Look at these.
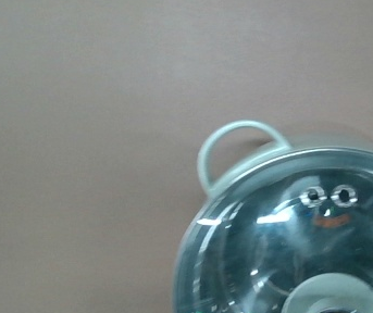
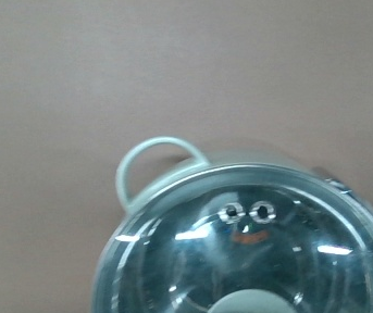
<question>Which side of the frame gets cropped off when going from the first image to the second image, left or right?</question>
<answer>left</answer>
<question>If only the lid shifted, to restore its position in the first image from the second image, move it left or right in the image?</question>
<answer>right</answer>
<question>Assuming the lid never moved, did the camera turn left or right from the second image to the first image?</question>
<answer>left</answer>
